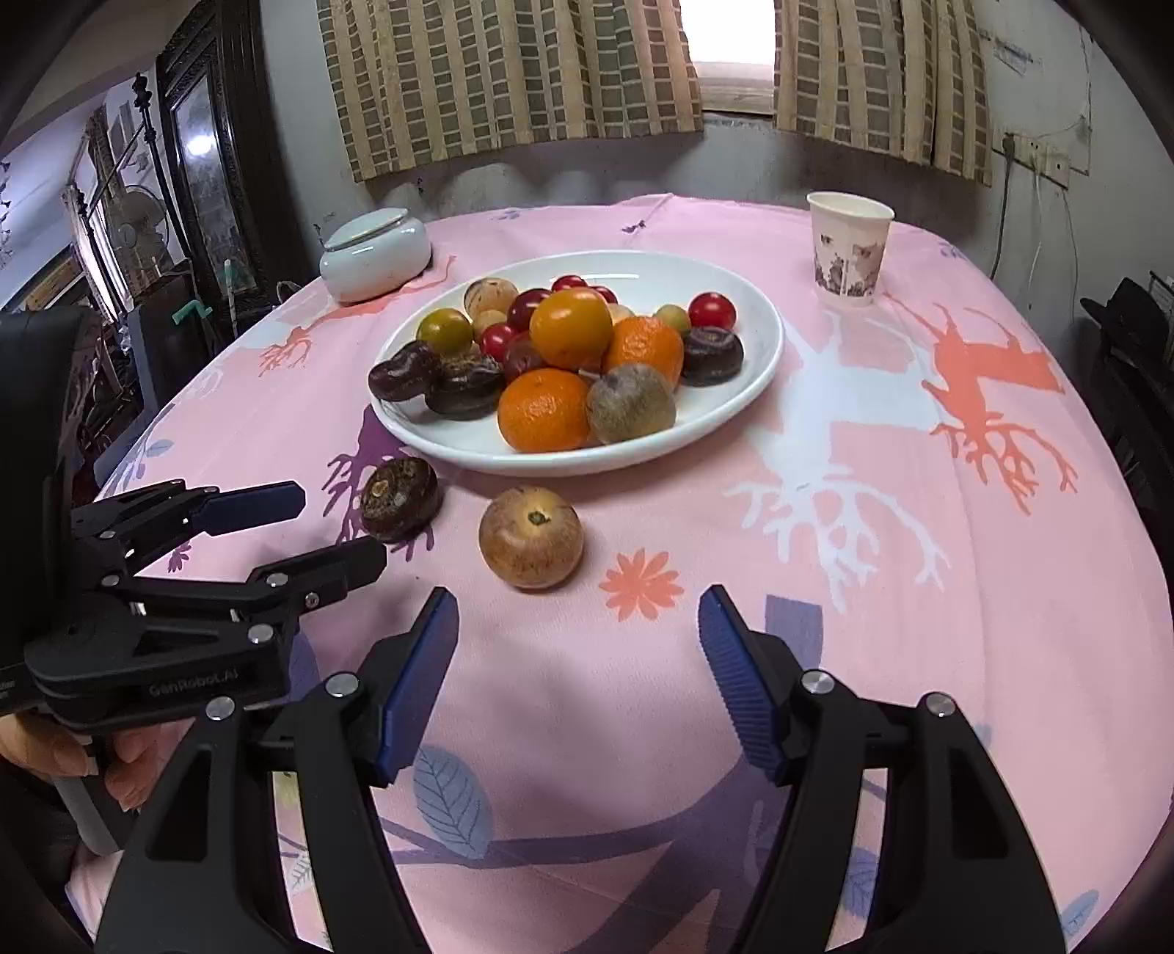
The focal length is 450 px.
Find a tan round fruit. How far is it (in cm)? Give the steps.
Position in the image: (532, 534)
Opposite edges: (490, 504), (572, 572)
Size in pixels = √((572 − 490)² + (572 − 504)²) = 107 px
True size ≈ 4.1 cm
Distance = focal length × true size / size in pixels = 450 × 4.1 / 107 = 17.2 cm
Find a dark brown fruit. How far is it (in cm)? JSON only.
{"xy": [401, 494], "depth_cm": 19.5}
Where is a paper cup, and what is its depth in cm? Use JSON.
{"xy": [850, 227], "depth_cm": 24.7}
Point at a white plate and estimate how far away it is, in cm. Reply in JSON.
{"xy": [646, 279], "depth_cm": 32.7}
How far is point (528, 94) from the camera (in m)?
0.69
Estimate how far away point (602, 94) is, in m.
0.66
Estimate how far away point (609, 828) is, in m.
0.11
